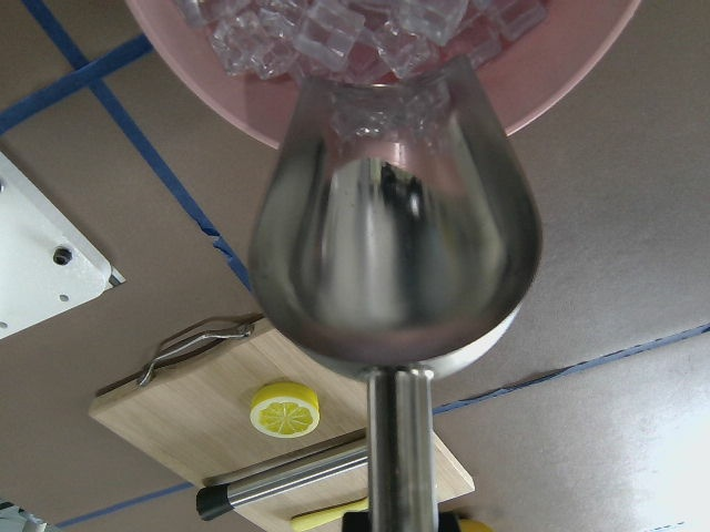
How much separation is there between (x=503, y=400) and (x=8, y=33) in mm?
476

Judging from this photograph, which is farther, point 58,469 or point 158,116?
point 58,469

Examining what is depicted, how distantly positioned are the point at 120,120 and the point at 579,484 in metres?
0.61

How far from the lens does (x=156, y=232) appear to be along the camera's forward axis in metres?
0.36

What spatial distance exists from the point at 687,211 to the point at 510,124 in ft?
0.75

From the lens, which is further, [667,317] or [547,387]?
[547,387]

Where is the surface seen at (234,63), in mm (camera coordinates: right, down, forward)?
(-54, -89, 227)

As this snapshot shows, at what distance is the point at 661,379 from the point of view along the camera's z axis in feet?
1.61

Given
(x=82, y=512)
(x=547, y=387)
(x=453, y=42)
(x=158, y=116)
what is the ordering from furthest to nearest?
(x=82, y=512)
(x=547, y=387)
(x=158, y=116)
(x=453, y=42)

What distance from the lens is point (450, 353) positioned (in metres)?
0.14

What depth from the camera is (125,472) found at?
1.779 feet

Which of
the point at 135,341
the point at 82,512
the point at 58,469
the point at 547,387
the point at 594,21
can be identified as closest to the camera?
the point at 594,21

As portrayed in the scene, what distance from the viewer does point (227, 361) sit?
42.1 cm

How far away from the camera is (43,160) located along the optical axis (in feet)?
1.06

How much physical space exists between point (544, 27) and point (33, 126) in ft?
0.96

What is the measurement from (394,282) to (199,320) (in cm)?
30.4

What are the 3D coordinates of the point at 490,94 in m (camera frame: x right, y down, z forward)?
(0.062, -0.078, 0.236)

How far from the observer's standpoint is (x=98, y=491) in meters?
0.56

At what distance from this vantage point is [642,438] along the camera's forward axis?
1.811ft

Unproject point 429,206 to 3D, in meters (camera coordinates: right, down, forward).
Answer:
(0.023, -0.018, 0.161)

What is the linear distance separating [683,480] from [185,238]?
0.63m

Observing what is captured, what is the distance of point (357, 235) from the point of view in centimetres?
16.1

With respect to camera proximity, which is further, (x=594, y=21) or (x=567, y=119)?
(x=567, y=119)
